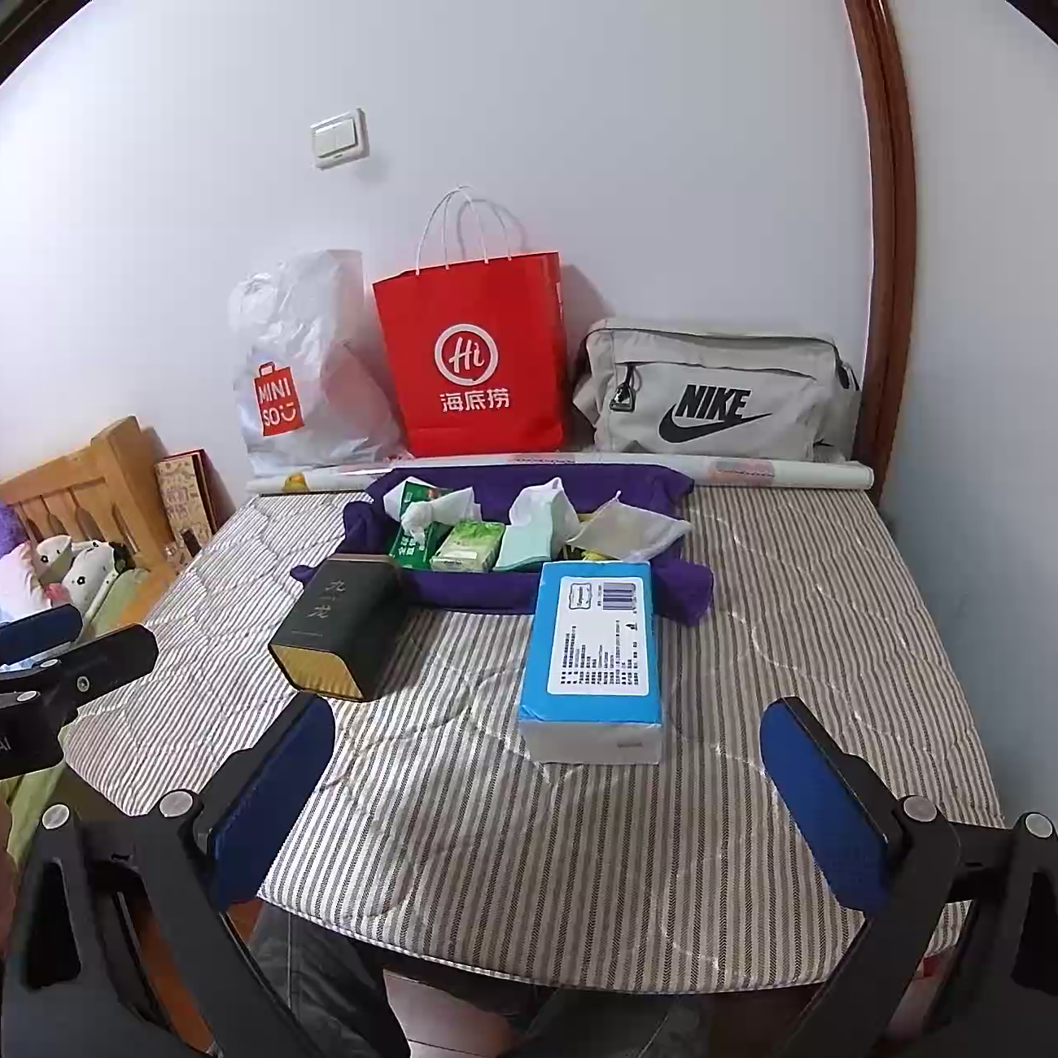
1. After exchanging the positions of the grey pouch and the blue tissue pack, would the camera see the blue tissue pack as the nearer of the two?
No.
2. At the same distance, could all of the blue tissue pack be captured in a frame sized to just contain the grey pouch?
Yes.
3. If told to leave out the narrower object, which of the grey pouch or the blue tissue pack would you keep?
The grey pouch.
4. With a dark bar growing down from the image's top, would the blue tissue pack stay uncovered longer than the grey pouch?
Yes.
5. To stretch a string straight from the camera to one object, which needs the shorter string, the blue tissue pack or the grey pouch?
The blue tissue pack.
